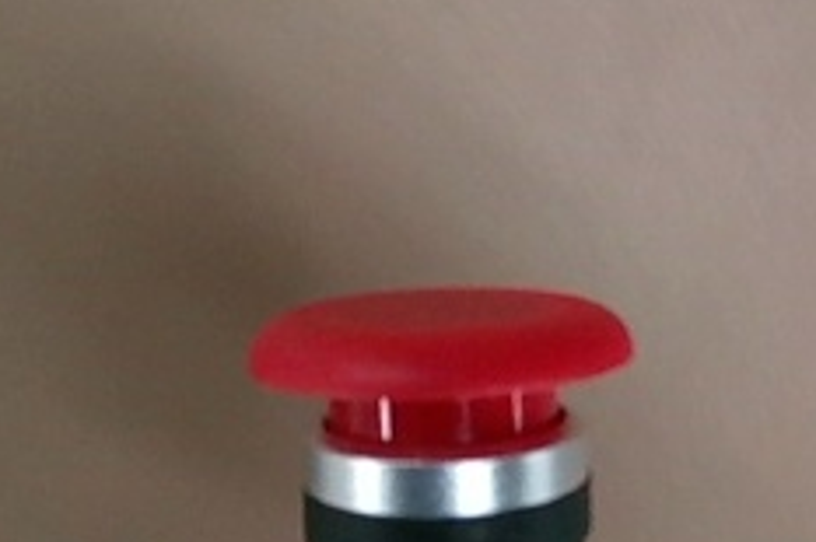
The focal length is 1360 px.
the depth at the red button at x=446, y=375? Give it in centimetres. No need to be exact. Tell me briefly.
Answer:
In this image, the depth of the red button at x=446, y=375 is roughly 14 centimetres.
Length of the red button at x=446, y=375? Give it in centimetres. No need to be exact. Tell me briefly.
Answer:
The estimate for the length of the red button at x=446, y=375 is 4 centimetres.
